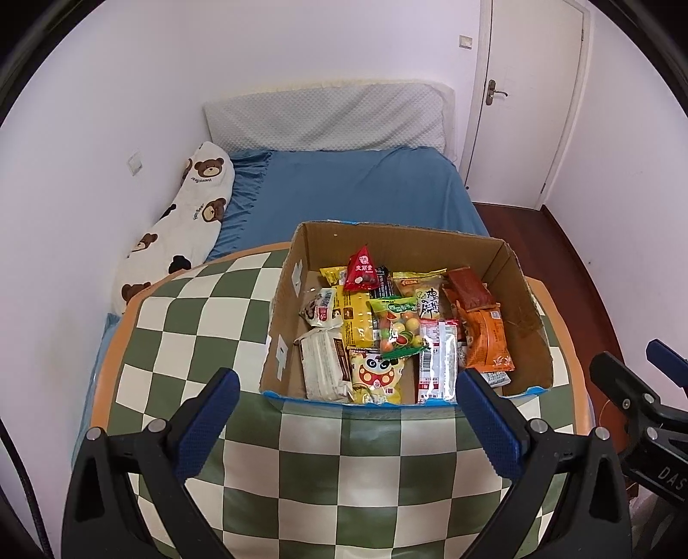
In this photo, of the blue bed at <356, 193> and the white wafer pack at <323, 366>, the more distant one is the blue bed.
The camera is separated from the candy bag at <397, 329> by 13.1 inches.
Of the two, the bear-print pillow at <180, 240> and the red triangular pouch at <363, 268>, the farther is the bear-print pillow.
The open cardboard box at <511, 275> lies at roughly 14.1 inches from the camera.
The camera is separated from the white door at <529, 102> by 43.8 inches.
